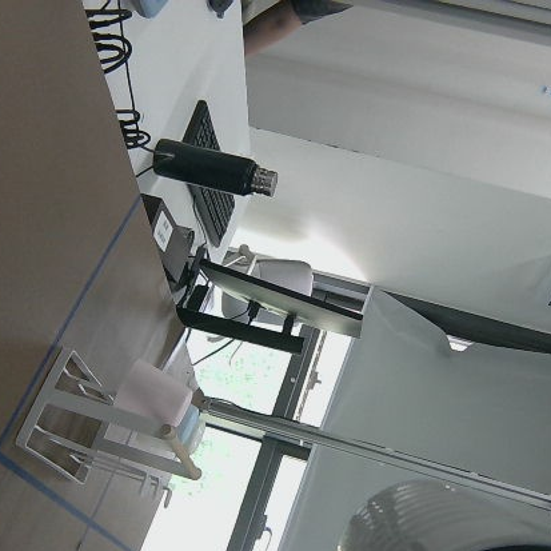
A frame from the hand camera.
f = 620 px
1. Need the black bottle's length.
23.0 cm
2. i wonder if the black bottle is wider than 4 cm
(yes/no)
yes
3. What is the depth value of the black bottle?
112.7 cm
